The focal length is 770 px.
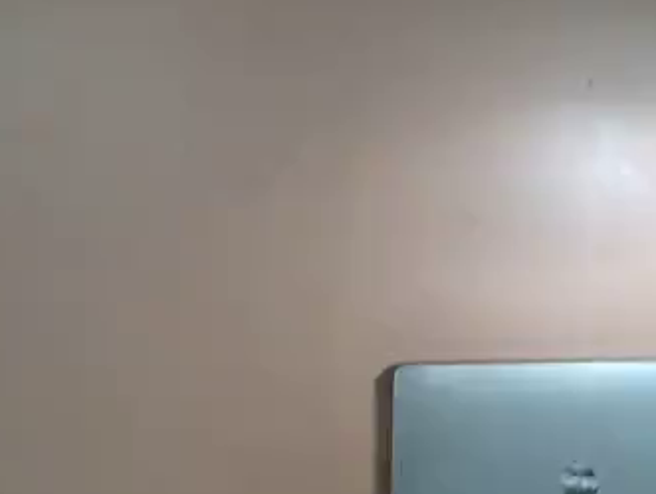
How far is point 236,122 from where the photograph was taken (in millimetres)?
572

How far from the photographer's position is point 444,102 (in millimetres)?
575

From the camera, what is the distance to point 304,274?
23.14 inches

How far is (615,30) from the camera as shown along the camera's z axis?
0.57 meters

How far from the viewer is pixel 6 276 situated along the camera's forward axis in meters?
0.58

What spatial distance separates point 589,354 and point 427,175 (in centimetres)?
19.1

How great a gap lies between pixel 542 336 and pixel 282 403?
0.21 meters

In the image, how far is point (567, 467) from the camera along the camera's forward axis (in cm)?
60.0

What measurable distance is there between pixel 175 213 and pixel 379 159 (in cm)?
15.7

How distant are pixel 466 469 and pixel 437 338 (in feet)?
0.35

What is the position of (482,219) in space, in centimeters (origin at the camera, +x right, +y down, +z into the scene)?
(11.6, -2.0, 58.7)

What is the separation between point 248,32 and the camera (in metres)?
0.56

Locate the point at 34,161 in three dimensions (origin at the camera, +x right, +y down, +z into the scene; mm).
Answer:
(-217, -63, 571)

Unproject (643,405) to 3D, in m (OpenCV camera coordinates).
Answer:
(0.246, 0.124, 0.597)

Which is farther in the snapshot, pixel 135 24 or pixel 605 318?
pixel 605 318

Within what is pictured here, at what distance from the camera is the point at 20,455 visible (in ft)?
1.97

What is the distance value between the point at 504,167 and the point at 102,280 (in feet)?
1.03

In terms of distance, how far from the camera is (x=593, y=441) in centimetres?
59.8

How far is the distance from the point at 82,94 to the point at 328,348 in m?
0.26

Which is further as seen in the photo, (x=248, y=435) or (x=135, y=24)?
(x=248, y=435)
